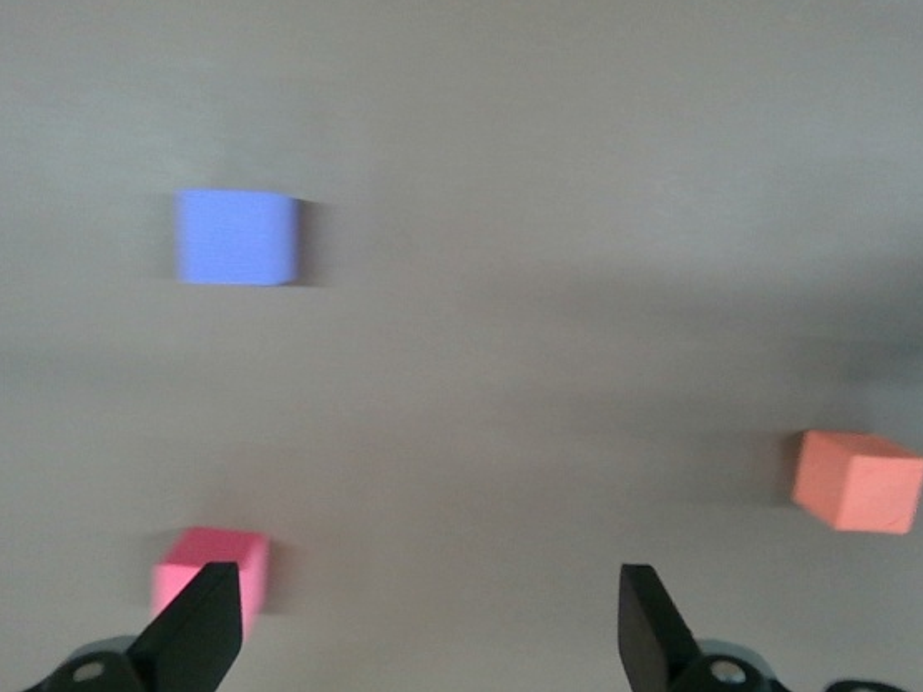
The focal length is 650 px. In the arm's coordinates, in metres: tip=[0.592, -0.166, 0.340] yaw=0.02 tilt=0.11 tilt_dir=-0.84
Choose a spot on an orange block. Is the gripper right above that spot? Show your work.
Orange block: pixel (857, 478)
Where the gripper would land: (426, 364)
Gap right in the picture ≈ 0.321 m
Gap up in the picture ≈ -0.086 m
Picture right, in the arm's axes = (cos(yaw), sin(yaw)) = (cos(0.02), sin(0.02)) = (1.000, 0.020)
Picture up, in the arm's axes = (-sin(yaw), cos(yaw)) = (-0.020, 1.000)
Move = gap right * picture right + gap up * picture up = 0.321 * (1.000, 0.020) + (-0.086) * (-0.020, 1.000) = (0.323, -0.080) m
New position = tip + move = (0.592, -0.166) + (0.323, -0.080) = (0.915, -0.246) m
Distance to move = sqrt(0.323^2 + (-0.080)^2) = 0.333 m
Lined up (within 0.02 m)? 0.333 >= 0.02, so no
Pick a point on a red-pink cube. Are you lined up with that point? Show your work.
Red-pink cube: pixel (201, 545)
Where the gripper would land: (426, 364)
Gap right in the picture ≈ -0.178 m
Gap up in the picture ≈ -0.133 m
Picture right, in the arm's axes = (cos(yaw), sin(yaw)) = (cos(0.02), sin(0.02)) = (1.000, 0.020)
Picture up, in the arm's axes = (-sin(yaw), cos(yaw)) = (-0.020, 1.000)
Move = gap right * picture right + gap up * picture up = -0.178 * (1.000, 0.020) + (-0.133) * (-0.020, 1.000) = (-0.175, -0.137) m
New position = tip + move = (0.592, -0.166) + (-0.175, -0.137) = (0.417, -0.303) m
Distance to move = sqrt((-0.175)^2 + (-0.137)^2) = 0.222 m
Lined up (within 0.02 m)? 0.222 >= 0.02, so no
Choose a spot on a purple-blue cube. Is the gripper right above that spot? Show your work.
Purple-blue cube: pixel (238, 234)
Where the gripper would land: (426, 364)
Gap right in the picture ≈ -0.119 m
Gap up in the picture ≈ 0.100 m
Picture right, in the arm's axes = (cos(yaw), sin(yaw)) = (cos(0.02), sin(0.02)) = (1.000, 0.020)
Picture up, in the arm's axes = (-sin(yaw), cos(yaw)) = (-0.020, 1.000)
Move = gap right * picture right + gap up * picture up = -0.119 * (1.000, 0.020) + 0.100 * (-0.020, 1.000) = (-0.121, 0.098) m
New position = tip + move = (0.592, -0.166) + (-0.121, 0.098) = (0.471, -0.068) m
Distance to move = sqrt((-0.121)^2 + 0.098^2) = 0.156 m
Lined up (within 0.02 m)? 0.156 >= 0.02, so no
